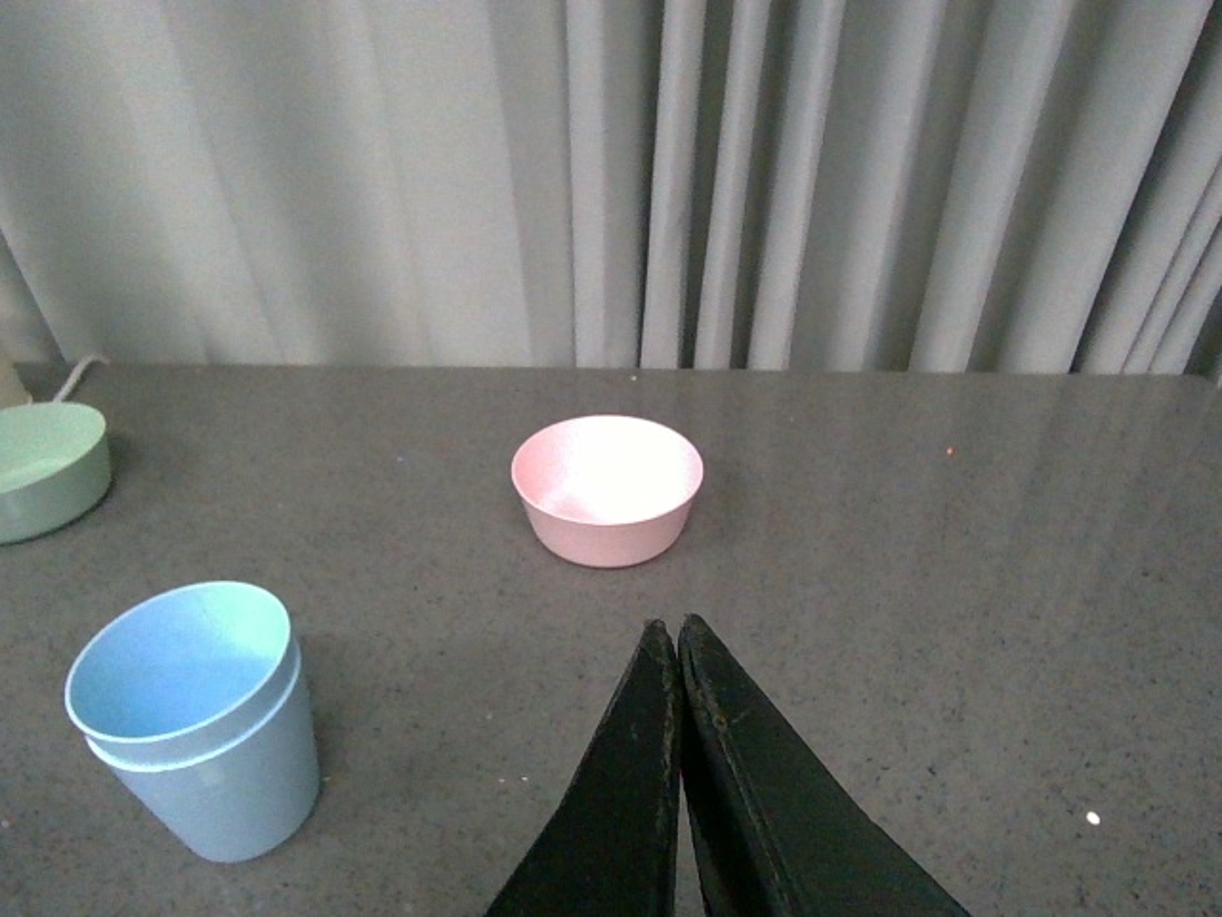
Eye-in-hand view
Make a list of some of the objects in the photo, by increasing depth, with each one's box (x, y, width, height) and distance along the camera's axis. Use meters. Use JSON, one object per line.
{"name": "light blue cup", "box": [65, 583, 254, 279], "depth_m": 0.323}
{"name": "pink bowl", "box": [512, 415, 191, 152], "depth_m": 0.525}
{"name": "light green bowl", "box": [0, 403, 111, 141], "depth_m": 0.558}
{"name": "white curtain", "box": [0, 0, 1222, 373], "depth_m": 0.607}

